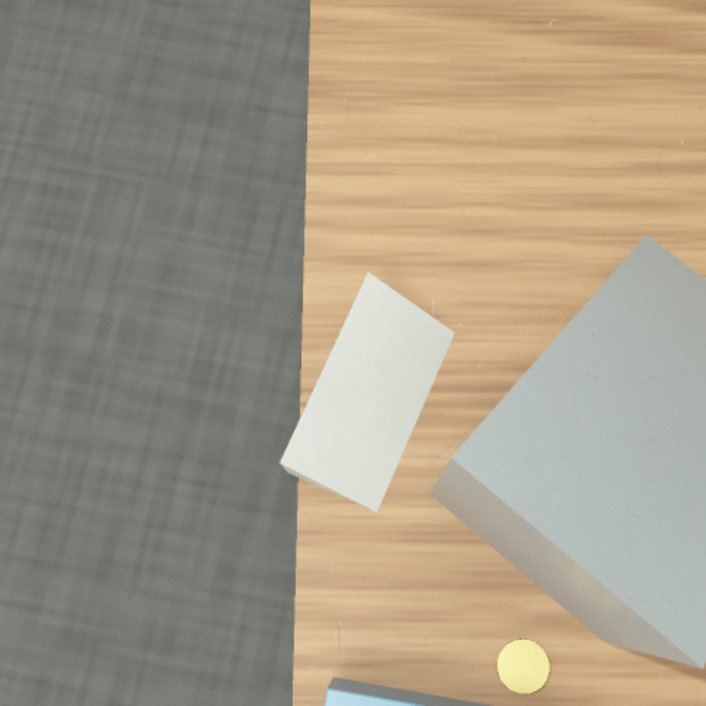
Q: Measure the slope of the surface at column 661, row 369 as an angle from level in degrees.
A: 39
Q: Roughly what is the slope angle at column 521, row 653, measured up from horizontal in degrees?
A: 0
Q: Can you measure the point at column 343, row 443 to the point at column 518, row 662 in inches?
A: 4.2
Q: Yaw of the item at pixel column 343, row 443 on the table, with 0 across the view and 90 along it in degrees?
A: 66
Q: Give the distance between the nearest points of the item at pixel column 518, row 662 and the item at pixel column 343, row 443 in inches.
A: 2.8
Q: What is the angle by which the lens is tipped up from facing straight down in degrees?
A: 14
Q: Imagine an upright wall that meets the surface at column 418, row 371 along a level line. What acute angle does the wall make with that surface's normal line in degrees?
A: 40
